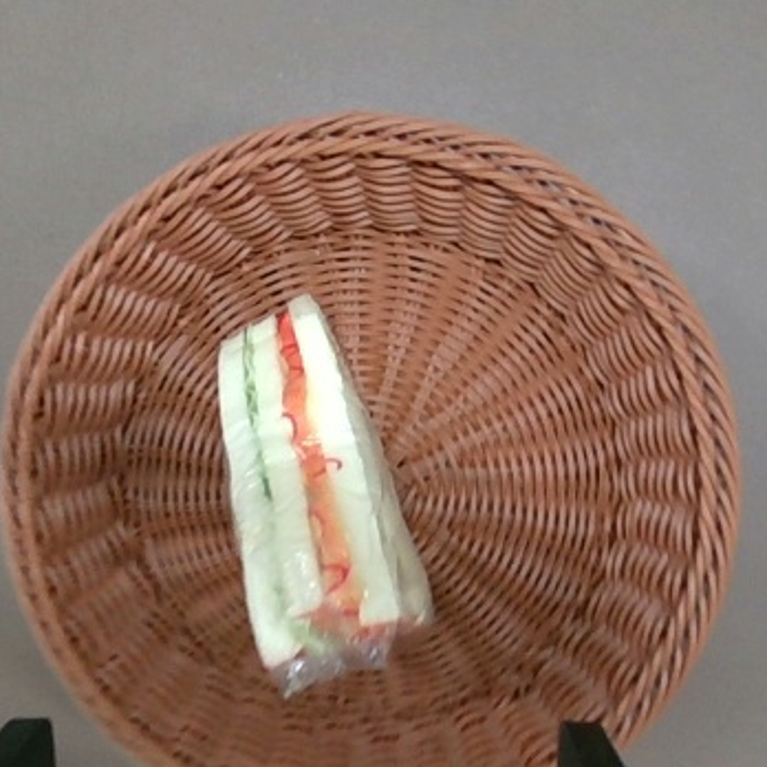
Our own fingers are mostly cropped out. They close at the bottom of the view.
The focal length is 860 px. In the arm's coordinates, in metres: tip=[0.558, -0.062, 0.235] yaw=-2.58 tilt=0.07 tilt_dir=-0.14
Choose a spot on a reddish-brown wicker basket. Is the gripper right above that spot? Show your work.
Reddish-brown wicker basket: at (530, 351)
Spot straight below the gripper: (355, 586)
Offset right in the picture ≈ 0.068 m
Offset up in the picture ≈ 0.073 m
Picture right, in the arm's axes = (cos(yaw), sin(yaw)) = (cos(-2.58), sin(-2.58)) = (-0.846, -0.533)
Picture up, in the arm's axes = (-sin(yaw), cos(yaw)) = (0.533, -0.846)
Move = offset right × picture right + offset up × picture up = 0.068 × (-0.846, -0.533) + 0.073 × (0.533, -0.846) = (-0.019, -0.098) m
Target = tip + move = (0.558, -0.062) + (-0.019, -0.098) = (0.539, -0.160) m
Distance to move = √((-0.019)² + (-0.098)²) = 0.100 m
Lined up (within 0.02 m)? 0.100 ≥ 0.02, so no
